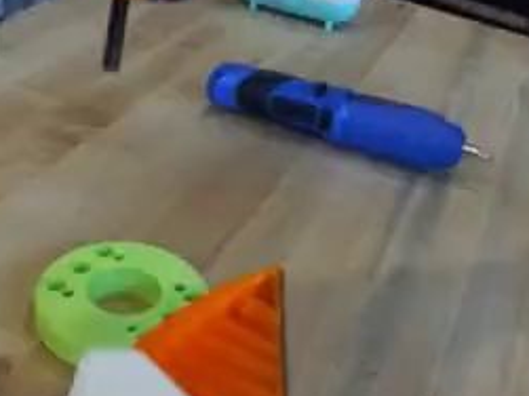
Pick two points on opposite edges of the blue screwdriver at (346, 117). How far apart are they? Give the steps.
Real size ≈ 4.1 cm
Edges: (338, 146), (354, 94)
Size in the image = √((354 - 338)² + (146 - 94)²) = 54 px
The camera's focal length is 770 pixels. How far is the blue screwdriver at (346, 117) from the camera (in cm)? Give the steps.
Distance = focal length × real size / size in the image = 770 × 4.1 / 54 = 58.5 cm
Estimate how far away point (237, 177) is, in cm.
54.2
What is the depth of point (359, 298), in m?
0.455
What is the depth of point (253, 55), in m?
0.725
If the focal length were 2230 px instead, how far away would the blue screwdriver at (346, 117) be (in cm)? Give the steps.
Distance = focal length × real size / size in the image = 2230 × 4.1 / 54 = 169.3 cm
